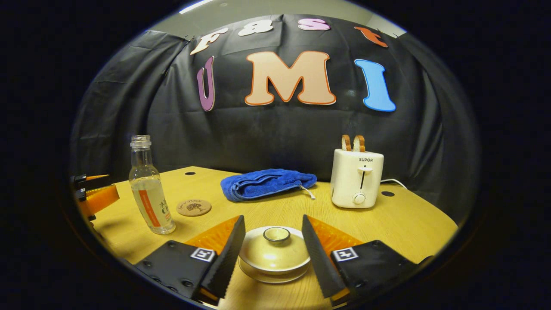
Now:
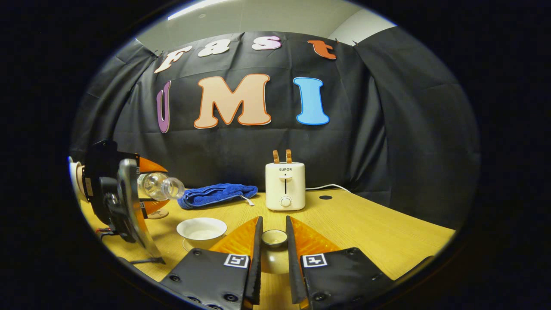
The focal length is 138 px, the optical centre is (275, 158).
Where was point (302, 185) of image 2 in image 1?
[378, 180]
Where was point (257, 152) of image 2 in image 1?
[319, 135]
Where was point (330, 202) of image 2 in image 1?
[394, 200]
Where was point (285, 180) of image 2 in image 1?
[363, 172]
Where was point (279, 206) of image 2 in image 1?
[350, 203]
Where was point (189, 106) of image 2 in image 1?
[236, 83]
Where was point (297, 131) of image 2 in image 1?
[364, 115]
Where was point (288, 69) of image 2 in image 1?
[346, 49]
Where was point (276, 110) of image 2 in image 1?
[340, 91]
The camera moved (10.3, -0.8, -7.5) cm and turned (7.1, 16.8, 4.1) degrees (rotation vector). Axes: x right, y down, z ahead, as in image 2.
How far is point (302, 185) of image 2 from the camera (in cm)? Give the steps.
In image 1: (378, 180)
Lens distortion: too large to triangulate
Depth by eye ≈ 42.9 cm
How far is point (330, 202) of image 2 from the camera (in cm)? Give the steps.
In image 1: (394, 200)
Lens distortion: too large to triangulate
Depth by eye ≈ 49.2 cm
